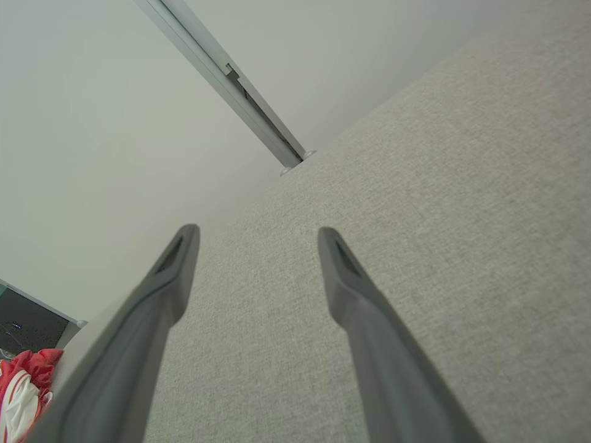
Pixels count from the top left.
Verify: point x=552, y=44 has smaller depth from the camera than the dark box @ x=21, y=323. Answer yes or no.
Yes.
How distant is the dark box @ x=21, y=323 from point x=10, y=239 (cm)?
113.9
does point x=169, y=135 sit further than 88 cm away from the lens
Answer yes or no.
No.
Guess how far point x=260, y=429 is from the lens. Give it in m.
0.186
